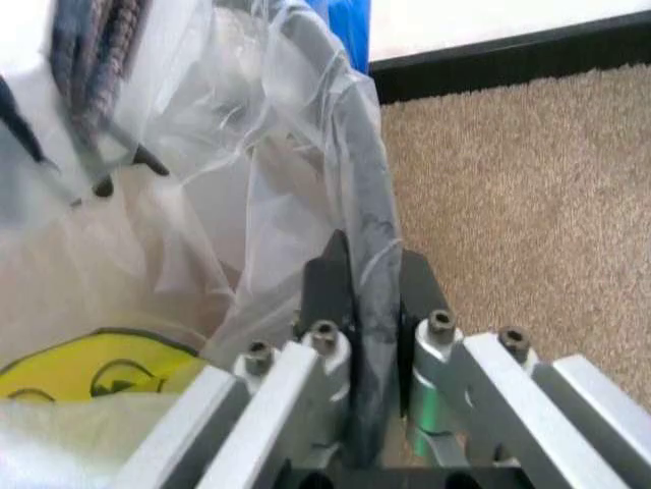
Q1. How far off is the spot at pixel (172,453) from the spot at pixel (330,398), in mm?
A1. Straight line: 39 millimeters.

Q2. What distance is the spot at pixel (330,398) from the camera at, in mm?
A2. Depth: 85 millimeters.

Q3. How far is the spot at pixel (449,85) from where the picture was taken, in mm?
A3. Depth: 405 millimeters.

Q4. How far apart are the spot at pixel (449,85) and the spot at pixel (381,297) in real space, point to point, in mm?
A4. The distance is about 374 millimeters.

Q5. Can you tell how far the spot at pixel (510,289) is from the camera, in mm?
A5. The depth is 328 millimeters.

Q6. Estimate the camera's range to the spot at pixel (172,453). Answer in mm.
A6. Estimated at 60 millimeters.

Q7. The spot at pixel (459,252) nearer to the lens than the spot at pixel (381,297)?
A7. nope

